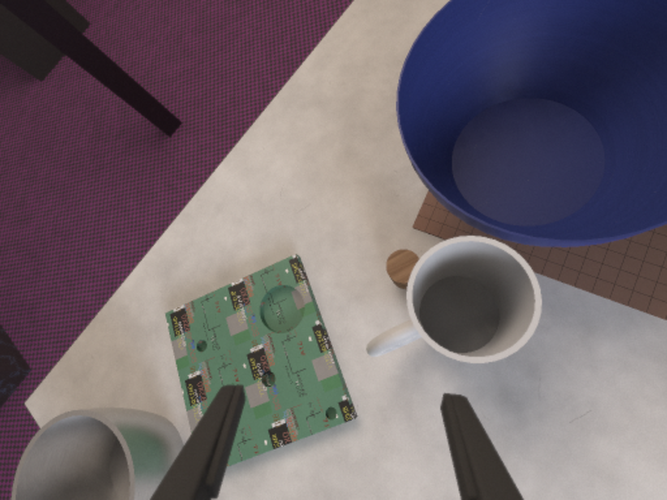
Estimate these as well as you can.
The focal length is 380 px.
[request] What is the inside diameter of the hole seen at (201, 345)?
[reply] 0.4 inches
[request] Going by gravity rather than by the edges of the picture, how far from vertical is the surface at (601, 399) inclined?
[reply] 90 degrees
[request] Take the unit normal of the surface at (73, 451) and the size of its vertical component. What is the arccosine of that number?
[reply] 79 degrees
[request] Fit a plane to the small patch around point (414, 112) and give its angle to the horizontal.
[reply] 72 degrees
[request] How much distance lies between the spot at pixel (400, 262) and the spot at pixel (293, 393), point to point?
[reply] 5.4 inches
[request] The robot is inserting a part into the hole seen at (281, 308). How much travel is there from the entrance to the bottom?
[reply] 0.3 inches
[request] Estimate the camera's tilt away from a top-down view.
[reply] 20 degrees
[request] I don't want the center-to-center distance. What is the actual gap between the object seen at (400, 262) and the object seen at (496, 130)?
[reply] 1.7 inches
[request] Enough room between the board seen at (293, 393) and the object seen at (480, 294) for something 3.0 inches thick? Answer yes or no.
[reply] No
